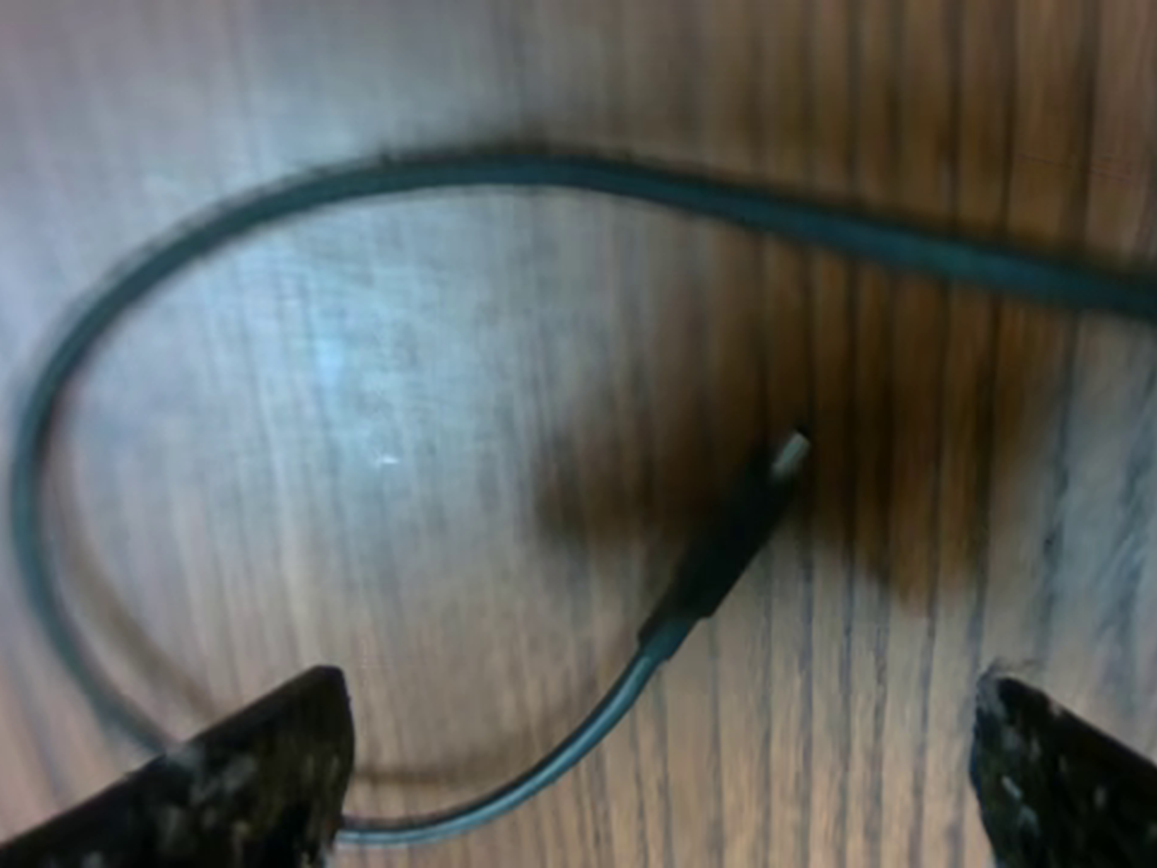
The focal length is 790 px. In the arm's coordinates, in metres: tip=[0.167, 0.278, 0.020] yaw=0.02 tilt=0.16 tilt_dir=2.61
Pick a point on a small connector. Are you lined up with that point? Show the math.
Small connector: pixel (724, 550)
Where the gripper would land: (689, 589)
Error right in the picture: about 0.005 m
Error up in the picture: about 0.007 m
Picture right, in the arm's axes = (cos(yaw), sin(yaw)) = (cos(0.02), sin(0.02)) = (1.000, 0.020)
Picture up, in the arm's axes = (-sin(yaw), cos(yaw)) = (-0.020, 1.000)
Move = error right * picture right + error up * picture up = 0.005 * (1.000, 0.020) + 0.007 * (-0.020, 1.000) = (0.005, 0.007) m
Target = tip + move = (0.167, 0.278) + (0.005, 0.007) = (0.172, 0.285) m
Distance to move = sqrt(0.005^2 + 0.007^2) = 0.009 m
Lined up (within 0.02 m)? 0.009 < 0.02, so yes
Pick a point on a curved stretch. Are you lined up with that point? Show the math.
Curved stretch: pixel (1030, 276)
Where the gripper would land: (689, 589)
Error right in the picture: about 0.042 m
Error up in the picture: about 0.049 m
Picture right, in the arm's axes = (cos(yaw), sin(yaw)) = (cos(0.02), sin(0.02)) = (1.000, 0.020)
Picture up, in the arm's axes = (-sin(yaw), cos(yaw)) = (-0.020, 1.000)
Move = error right * picture right + error up * picture up = 0.042 * (1.000, 0.020) + 0.049 * (-0.020, 1.000) = (0.041, 0.050) m
Target = tip + move = (0.167, 0.278) + (0.041, 0.050) = (0.208, 0.328) m
Distance to move = sqrt(0.041^2 + 0.050^2) = 0.065 m
Lined up (within 0.02 m)? 0.065 >= 0.02, so no
